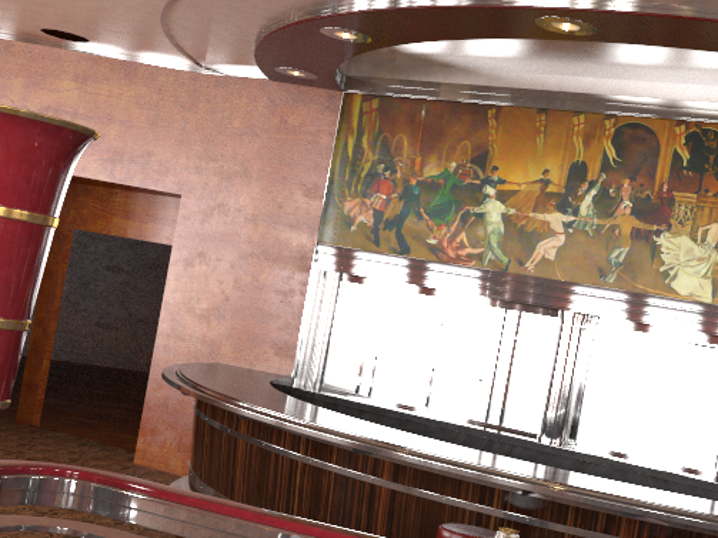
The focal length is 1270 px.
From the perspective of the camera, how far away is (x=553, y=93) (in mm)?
9931

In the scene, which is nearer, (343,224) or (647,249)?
(647,249)

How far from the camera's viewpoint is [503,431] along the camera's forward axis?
9.86 metres

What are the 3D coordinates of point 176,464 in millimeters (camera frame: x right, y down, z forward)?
(-1607, 1727, 11192)

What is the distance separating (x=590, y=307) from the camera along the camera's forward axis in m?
9.61

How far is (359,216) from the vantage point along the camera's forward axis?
1083 cm

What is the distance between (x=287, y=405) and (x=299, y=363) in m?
2.96

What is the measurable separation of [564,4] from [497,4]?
0.41m

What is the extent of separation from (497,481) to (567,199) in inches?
155

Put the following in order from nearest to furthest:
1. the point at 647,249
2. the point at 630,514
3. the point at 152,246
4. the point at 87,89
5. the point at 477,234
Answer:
the point at 630,514, the point at 647,249, the point at 477,234, the point at 87,89, the point at 152,246

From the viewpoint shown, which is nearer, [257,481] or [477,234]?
[257,481]

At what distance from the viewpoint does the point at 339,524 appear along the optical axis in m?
7.26

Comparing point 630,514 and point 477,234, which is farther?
point 477,234

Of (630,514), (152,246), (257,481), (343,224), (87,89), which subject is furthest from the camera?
(152,246)

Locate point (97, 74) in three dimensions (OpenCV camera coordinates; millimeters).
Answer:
(-2345, -1742, 11631)

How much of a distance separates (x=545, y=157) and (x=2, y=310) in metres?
7.71

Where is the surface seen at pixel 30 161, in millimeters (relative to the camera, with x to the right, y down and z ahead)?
(-668, -217, 2633)

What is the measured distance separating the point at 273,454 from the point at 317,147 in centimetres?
394

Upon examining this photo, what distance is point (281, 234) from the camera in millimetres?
11031

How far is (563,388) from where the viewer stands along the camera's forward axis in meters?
9.68

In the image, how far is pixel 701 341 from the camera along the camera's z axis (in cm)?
933

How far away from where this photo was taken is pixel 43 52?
11683 millimetres

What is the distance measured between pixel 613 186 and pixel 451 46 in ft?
5.33
